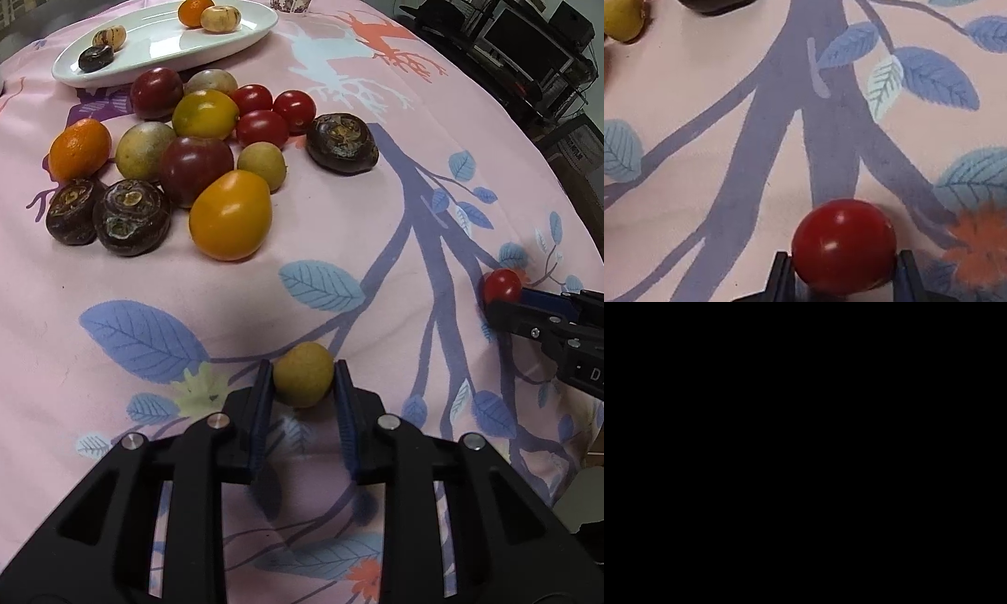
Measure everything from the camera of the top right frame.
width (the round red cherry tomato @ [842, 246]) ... 0.031 m.
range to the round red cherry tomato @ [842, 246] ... 0.112 m.
